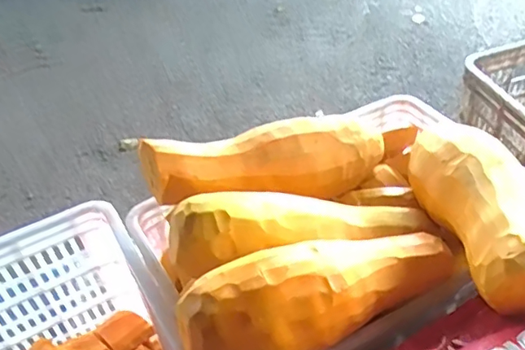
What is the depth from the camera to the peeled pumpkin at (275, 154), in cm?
73.1
